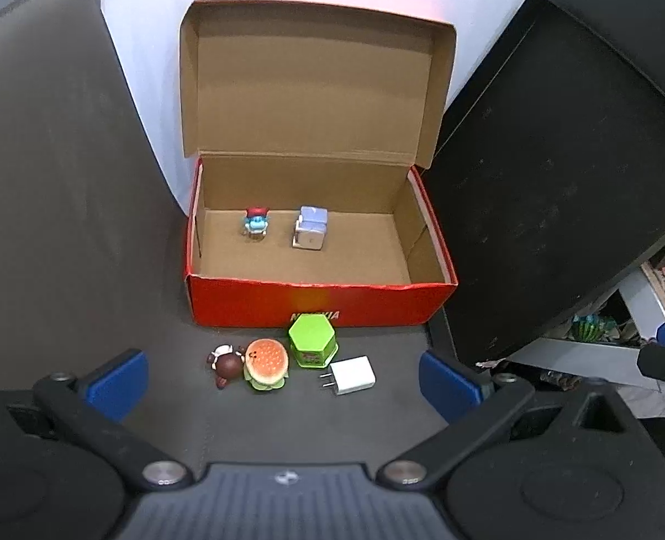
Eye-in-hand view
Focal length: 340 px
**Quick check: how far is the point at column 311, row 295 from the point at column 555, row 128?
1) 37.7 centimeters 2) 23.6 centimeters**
1

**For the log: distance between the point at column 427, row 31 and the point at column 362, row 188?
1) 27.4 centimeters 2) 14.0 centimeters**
1

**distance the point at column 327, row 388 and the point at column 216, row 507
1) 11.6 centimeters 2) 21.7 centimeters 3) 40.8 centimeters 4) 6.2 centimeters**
3

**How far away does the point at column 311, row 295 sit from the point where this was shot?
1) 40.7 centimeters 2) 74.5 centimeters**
1

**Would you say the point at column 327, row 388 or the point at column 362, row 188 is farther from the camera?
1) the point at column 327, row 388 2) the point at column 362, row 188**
2

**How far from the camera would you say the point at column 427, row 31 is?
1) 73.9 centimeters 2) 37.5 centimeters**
2

